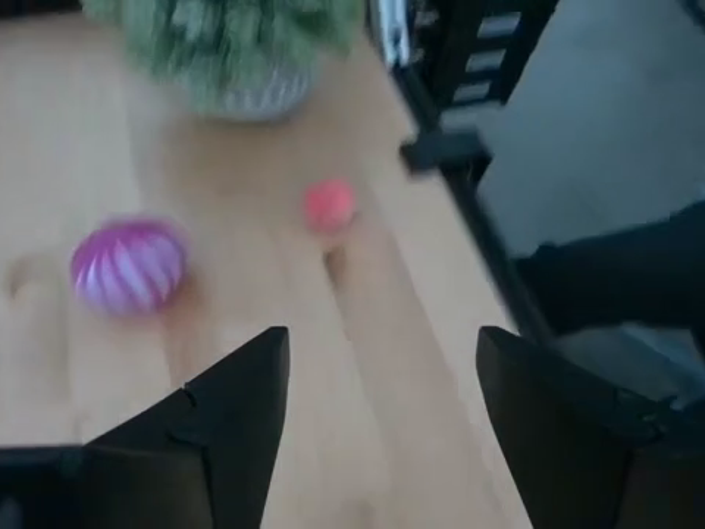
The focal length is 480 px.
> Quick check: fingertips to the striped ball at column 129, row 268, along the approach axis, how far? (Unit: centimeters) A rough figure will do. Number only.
10
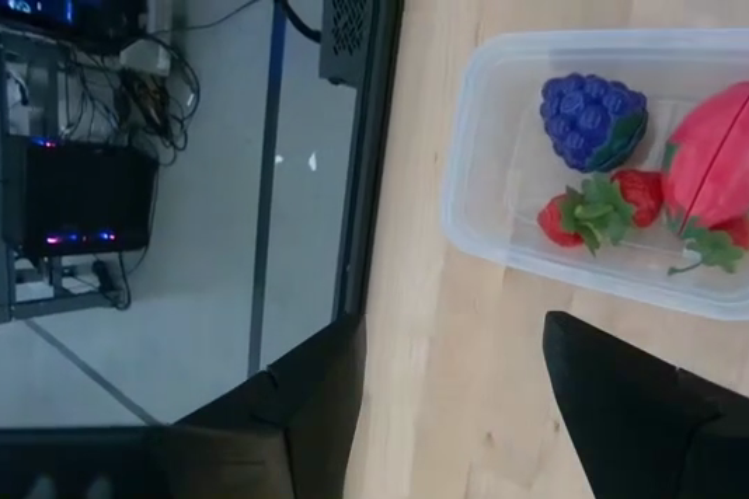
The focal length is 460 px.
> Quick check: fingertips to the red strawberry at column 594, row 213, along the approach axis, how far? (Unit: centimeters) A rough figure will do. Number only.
14
